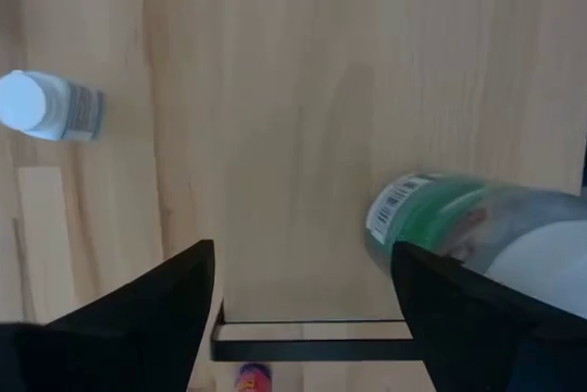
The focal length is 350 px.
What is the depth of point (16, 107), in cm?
24.6
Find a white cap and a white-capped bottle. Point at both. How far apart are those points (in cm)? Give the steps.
White cap: pixel (17, 96), depth ≈ 24.5 cm
White-capped bottle: pixel (47, 107), depth ≈ 24.9 cm
Difference in the image plane ≈ 1.9 cm
Depth difference = 24.9 - 24.5 = 0.4 cm
Straight-line distance = sqrt(difference in the image plane^2 + depth difference^2) = sqrt(1.9^2 + 0.4^2) = 1.9 cm
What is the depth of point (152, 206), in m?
0.344
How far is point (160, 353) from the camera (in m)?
0.066
